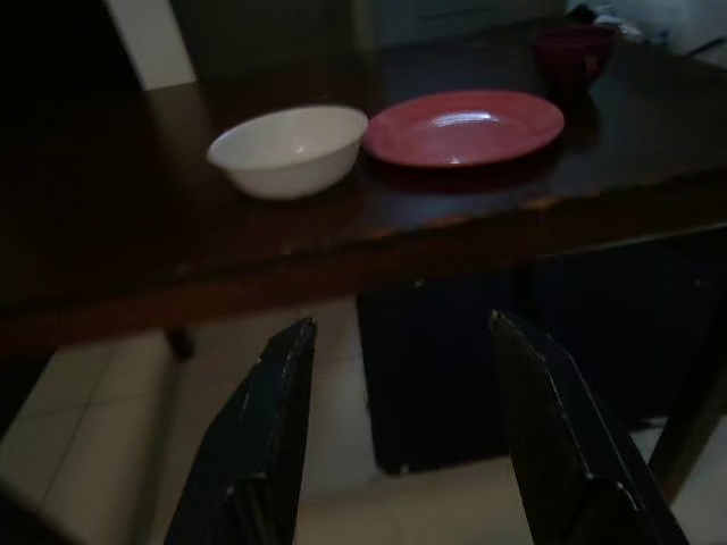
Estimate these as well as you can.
> Give the depth of the spot at pixel (x=366, y=283) relative to the camera.
Options: 17.8 centimeters | 36.5 centimeters | 74.7 centimeters
36.5 centimeters
> Depth to the bowl at (x=290, y=150), please.
Options: 89.5 centimeters | 23.8 centimeters | 46.1 centimeters
46.1 centimeters
> How far do you reckon the spot at pixel (x=598, y=214) is from the bowl at (x=290, y=150)?
Options: 54.2 centimeters | 28.7 centimeters
28.7 centimeters
> Could you figure out which of the spot at pixel (x=257, y=376) and the spot at pixel (x=382, y=209) is farther away?
Options: the spot at pixel (x=257, y=376) | the spot at pixel (x=382, y=209)
the spot at pixel (x=382, y=209)
> The spot at pixel (x=549, y=187): more than 20 centimeters from the lens or not?
Options: Yes | No
Yes
> the depth at the spot at pixel (x=638, y=512)?
Options: 8.8 centimeters | 6.0 centimeters
6.0 centimeters
> hey which is further back, the spot at pixel (x=401, y=132) or the spot at pixel (x=598, y=214)
Options: the spot at pixel (x=401, y=132) | the spot at pixel (x=598, y=214)
the spot at pixel (x=401, y=132)
